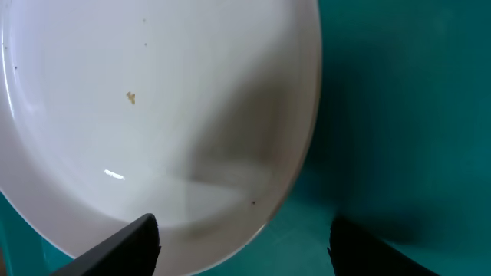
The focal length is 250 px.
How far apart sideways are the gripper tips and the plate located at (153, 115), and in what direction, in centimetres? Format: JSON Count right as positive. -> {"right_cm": -4.3}
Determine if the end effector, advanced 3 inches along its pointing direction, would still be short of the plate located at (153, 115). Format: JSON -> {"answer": false}
